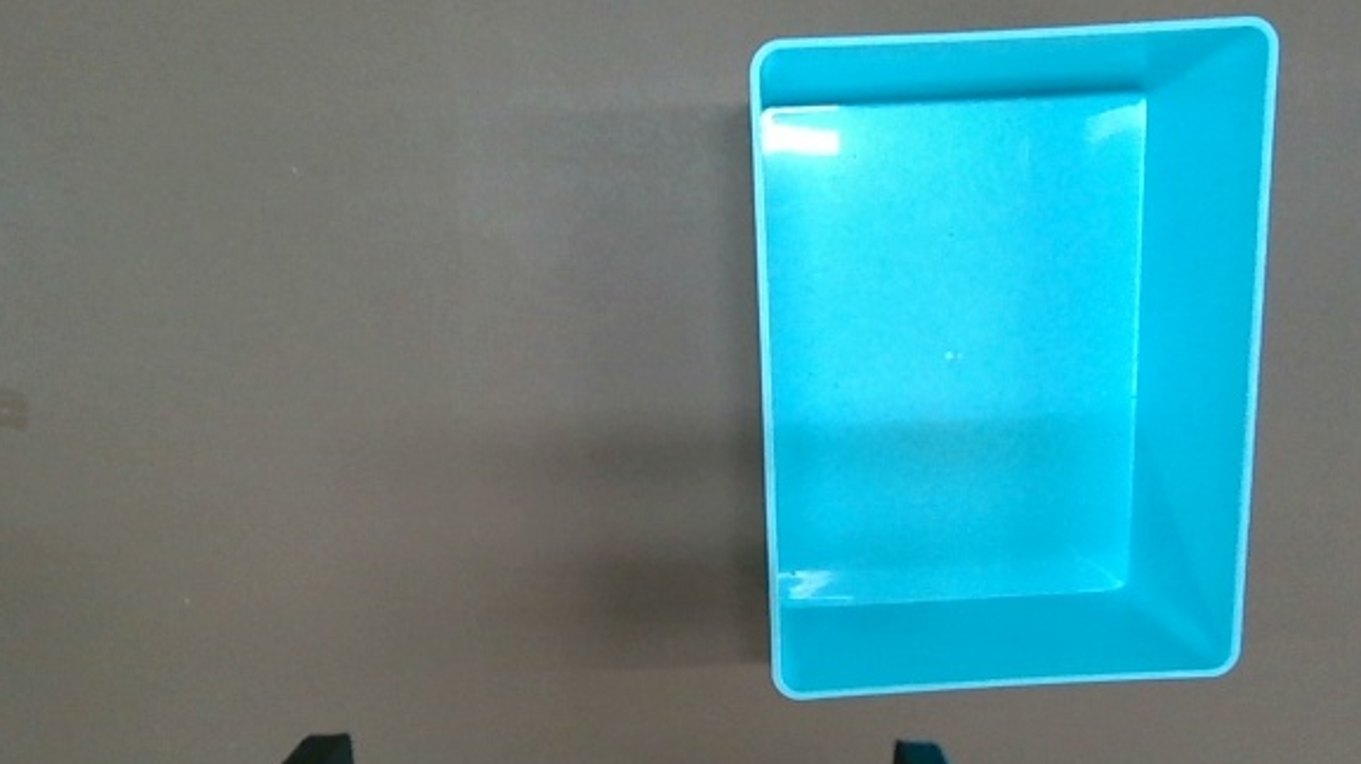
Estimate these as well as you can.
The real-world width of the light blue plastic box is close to 9.9 in.
